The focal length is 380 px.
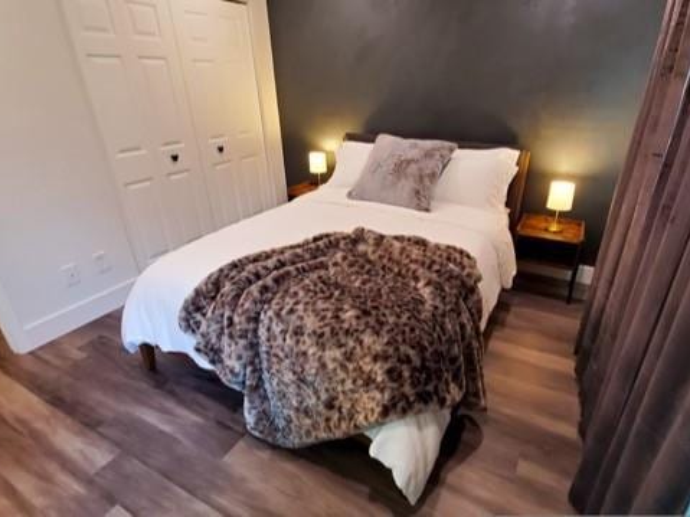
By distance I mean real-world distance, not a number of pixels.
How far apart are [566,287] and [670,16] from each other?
5.78 feet

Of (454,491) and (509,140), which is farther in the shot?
(509,140)

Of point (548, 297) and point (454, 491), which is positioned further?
point (548, 297)

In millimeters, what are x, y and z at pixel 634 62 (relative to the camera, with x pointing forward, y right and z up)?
(2165, 1715, 1159)

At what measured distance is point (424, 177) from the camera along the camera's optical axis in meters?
2.45

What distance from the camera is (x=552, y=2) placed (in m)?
2.28

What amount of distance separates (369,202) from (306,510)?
177 cm

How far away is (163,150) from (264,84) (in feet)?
3.81

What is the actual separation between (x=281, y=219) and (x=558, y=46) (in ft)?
6.70

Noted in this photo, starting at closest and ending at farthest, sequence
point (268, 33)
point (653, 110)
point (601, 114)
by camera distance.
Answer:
point (653, 110), point (601, 114), point (268, 33)

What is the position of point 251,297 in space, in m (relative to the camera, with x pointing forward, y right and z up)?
(1.55, -0.37, -0.15)

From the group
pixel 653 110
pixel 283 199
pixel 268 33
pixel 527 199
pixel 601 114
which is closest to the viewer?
pixel 653 110

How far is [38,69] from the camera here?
219 centimetres

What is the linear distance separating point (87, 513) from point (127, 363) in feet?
2.85

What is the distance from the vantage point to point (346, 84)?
3193 mm

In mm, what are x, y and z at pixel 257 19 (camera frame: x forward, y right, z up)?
(3292, -730, 2016)

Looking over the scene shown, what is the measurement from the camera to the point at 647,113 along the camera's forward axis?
1473 millimetres

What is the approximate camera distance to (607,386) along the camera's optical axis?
126 centimetres

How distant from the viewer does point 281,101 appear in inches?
143

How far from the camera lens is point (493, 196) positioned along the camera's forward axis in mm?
2438

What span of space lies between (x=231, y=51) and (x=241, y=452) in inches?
117

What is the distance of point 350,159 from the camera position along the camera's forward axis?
2979mm

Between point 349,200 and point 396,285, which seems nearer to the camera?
point 396,285
